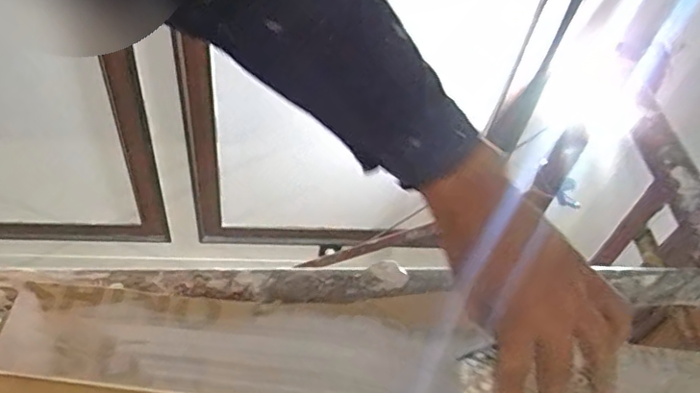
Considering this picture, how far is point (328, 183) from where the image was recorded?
1.749 m

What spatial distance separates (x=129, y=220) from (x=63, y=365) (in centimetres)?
161.4

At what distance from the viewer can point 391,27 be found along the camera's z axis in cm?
38.4

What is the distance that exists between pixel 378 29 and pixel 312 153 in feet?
4.264

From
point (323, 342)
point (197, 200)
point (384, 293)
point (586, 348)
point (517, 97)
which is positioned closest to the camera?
point (586, 348)

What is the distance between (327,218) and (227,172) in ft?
1.180

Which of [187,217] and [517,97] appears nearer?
[517,97]

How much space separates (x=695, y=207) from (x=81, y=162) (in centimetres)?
158.3

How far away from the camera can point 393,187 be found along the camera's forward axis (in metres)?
1.698

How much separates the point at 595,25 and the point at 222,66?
1.018 metres

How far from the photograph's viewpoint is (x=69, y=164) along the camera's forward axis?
1.706m

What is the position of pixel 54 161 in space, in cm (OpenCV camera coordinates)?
(-93.6, -11.2, 170.6)

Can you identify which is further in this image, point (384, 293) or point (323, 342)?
point (384, 293)

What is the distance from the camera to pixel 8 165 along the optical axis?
1715 mm

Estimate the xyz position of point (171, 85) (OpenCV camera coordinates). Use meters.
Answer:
(-0.476, -0.294, 1.491)

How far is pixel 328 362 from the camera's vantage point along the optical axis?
0.456 metres

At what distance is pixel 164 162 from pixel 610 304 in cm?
150.4

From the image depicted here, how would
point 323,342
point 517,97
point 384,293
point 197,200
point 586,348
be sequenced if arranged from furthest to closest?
point 197,200 → point 517,97 → point 384,293 → point 323,342 → point 586,348

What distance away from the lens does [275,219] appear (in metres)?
1.934

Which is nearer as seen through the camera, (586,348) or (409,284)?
(586,348)

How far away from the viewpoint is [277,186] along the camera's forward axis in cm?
182.4

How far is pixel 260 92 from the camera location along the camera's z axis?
1536mm

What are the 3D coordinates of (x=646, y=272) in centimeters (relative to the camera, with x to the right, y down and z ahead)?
(27.2, 7.4, 58.1)
